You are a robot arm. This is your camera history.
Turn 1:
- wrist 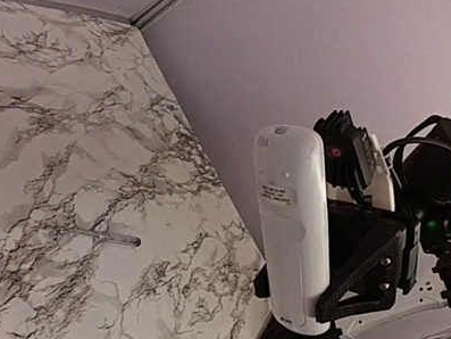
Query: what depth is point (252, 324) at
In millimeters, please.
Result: 668 millimetres
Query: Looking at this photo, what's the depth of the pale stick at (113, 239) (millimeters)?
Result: 488 millimetres
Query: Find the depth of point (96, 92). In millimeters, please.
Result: 614 millimetres
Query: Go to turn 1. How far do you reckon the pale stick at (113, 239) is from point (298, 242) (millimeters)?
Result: 337 millimetres
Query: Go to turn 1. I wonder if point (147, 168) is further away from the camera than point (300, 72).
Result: no
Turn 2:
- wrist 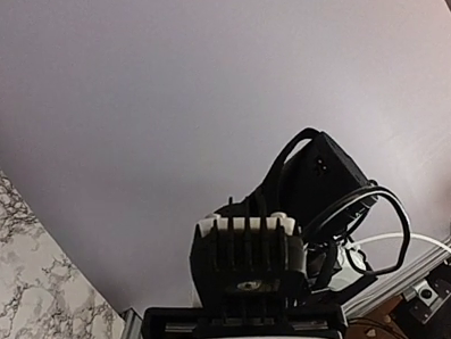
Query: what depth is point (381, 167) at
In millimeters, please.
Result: 735 millimetres
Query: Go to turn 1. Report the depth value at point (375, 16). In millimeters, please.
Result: 707 millimetres
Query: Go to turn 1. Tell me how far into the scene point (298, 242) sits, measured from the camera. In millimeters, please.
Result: 215 millimetres
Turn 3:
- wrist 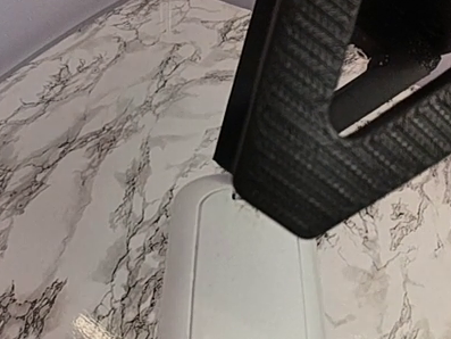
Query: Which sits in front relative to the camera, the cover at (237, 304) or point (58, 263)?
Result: the cover at (237, 304)
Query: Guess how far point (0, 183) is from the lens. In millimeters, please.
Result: 401 millimetres
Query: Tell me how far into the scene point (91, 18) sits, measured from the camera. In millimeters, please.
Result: 634 millimetres
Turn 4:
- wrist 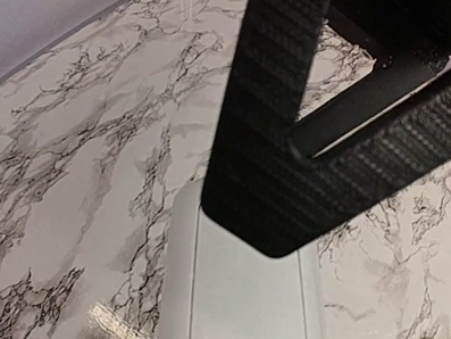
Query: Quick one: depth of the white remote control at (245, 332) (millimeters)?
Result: 82 millimetres
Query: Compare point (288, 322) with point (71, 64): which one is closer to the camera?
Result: point (288, 322)
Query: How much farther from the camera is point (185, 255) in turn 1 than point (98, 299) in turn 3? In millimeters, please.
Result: 282 millimetres
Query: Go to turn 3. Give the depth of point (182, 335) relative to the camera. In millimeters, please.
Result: 83 millimetres
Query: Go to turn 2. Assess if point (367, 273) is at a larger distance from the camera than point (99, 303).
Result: no
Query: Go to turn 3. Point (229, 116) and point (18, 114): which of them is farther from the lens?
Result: point (18, 114)
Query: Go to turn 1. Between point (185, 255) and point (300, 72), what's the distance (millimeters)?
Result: 444 millimetres
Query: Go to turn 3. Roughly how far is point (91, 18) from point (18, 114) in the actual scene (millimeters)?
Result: 257 millimetres
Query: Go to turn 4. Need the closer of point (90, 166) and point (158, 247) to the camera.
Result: point (158, 247)
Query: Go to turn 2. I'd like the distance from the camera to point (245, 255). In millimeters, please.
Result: 116 millimetres
